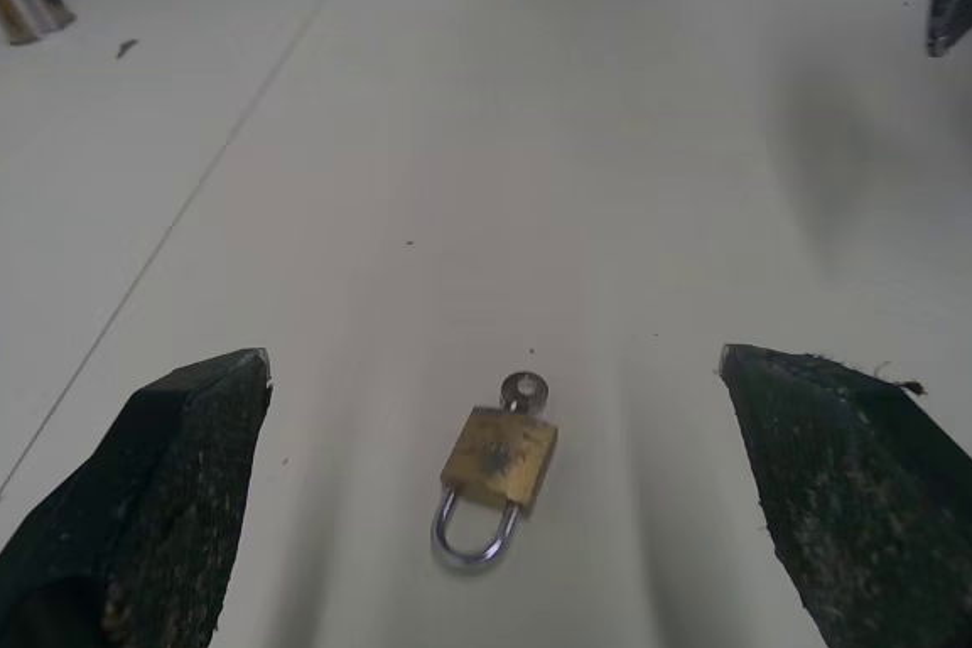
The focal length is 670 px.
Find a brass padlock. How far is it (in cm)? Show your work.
Position in the image: (500, 458)
Edge pixels: (449, 565), (542, 379)
Size in the image = sqrt((542 - 449)^2 + (565 - 379)^2) = 208 px
Real size ≈ 5.7 cm
Distance from the camera = focal length * real size / size in the image = 670 * 5.7 / 208 = 18.4 cm
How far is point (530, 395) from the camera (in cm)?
18.6
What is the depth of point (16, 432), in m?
0.231
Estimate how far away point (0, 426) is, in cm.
23.5
